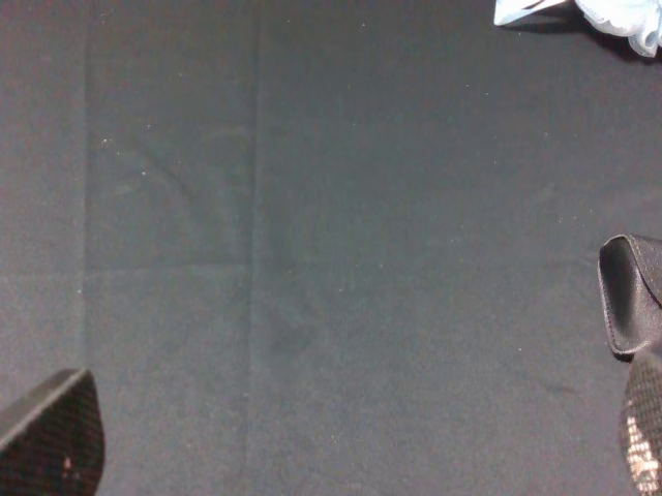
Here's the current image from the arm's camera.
(1) please estimate depth for the point at (188, 39)
Use centimeters.
Solution: It's about 49.9 cm away.
(2) Which one is closer to the lens, the point at (336, 35) or the point at (196, 324), in this image?
Solution: The point at (196, 324) is the nearer one.
(3) From the camera, how far is the point at (233, 312)? Use centimeters.
Solution: I'd say 38.2 cm.
(4) What distance is the point at (629, 76) from the camera at? Use centimeters.
Solution: It's roughly 49.8 cm from the lens.
(5) Which of the point at (393, 159) and the point at (476, 442) is at the front, depth-wise?
Solution: The point at (476, 442), it seems.
(6) If I drew a straight line from the point at (393, 159) to the point at (233, 312), how long would it be? Use centimeters.
Solution: ~16.0 cm
